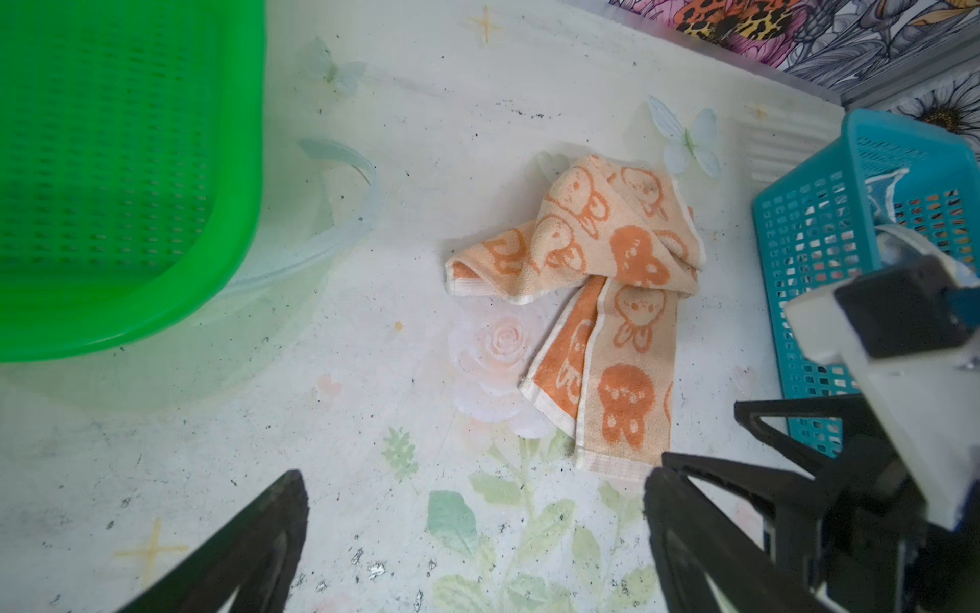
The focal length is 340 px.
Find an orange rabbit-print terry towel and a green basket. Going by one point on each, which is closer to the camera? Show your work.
Orange rabbit-print terry towel: at (610, 237), depth ≈ 29.1 cm
Green basket: at (130, 94), depth ≈ 21.1 cm
Comparison: 21.1 < 29.1
Closer: green basket
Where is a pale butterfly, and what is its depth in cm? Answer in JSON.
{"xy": [692, 141], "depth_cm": 38.9}
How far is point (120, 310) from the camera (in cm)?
12.6
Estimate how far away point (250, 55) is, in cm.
15.1
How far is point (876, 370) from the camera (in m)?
0.141
